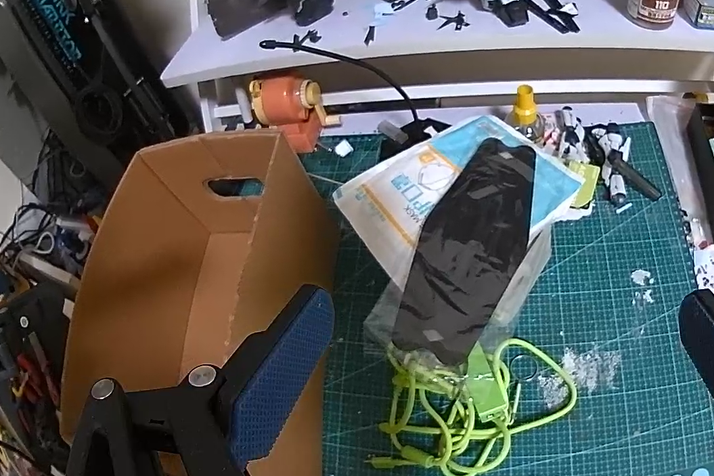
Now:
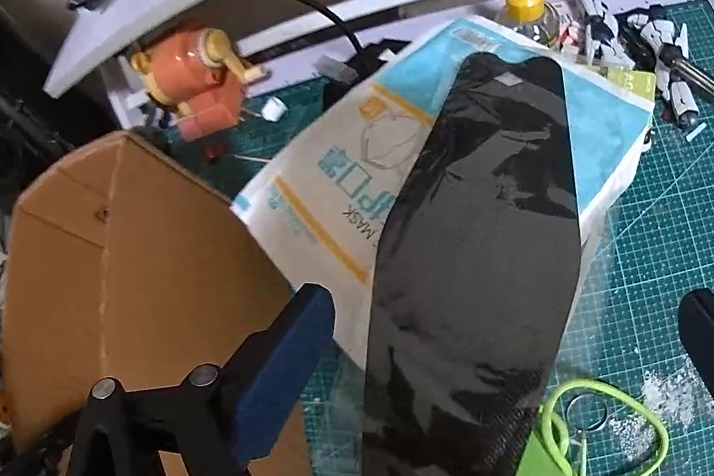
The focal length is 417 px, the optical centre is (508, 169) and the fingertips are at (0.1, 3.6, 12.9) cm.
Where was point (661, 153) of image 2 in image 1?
[597, 218]
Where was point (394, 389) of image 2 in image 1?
[413, 309]
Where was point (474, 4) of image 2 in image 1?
[493, 106]
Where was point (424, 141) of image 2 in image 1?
[454, 180]
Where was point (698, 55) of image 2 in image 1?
[636, 159]
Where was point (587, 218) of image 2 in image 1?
[533, 232]
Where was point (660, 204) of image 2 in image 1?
[591, 248]
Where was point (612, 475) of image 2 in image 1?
[536, 416]
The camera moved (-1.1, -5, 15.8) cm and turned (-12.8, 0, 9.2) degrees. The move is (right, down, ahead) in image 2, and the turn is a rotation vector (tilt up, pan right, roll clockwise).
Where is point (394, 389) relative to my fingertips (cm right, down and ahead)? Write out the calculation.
In image 1: (413, 309)
Lens distortion: too large to triangulate
Estimated depth ≈ 13.8 cm
Right of the camera ≈ -4.3 cm
Down from the camera ≈ 8.3 cm
Offset = (right, down, depth) - fingertips = (-4.3, 8.3, 13.8) - (0.1, 3.6, 12.9) = (-4.4, 4.7, 0.9) cm
Is that point where the fingertips would close? no
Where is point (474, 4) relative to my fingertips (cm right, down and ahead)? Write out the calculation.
In image 1: (493, 106)
Lens distortion: small
With the camera's turn undone = (493, 106) rotated by (12.8, 0, -9.2) degrees = (474, 10)
Parallax in y = 10 - 4 = 6 px, too small to triangulate
Estimated depth ≈ 33.1 cm
Right of the camera ≈ -2.8 cm
Down from the camera ≈ -13.9 cm
Offset = (right, down, depth) - fingertips = (-2.8, -13.9, 33.1) - (0.1, 3.6, 12.9) = (-2.9, -17.5, 20.2) cm
Is that point where the fingertips would close? no
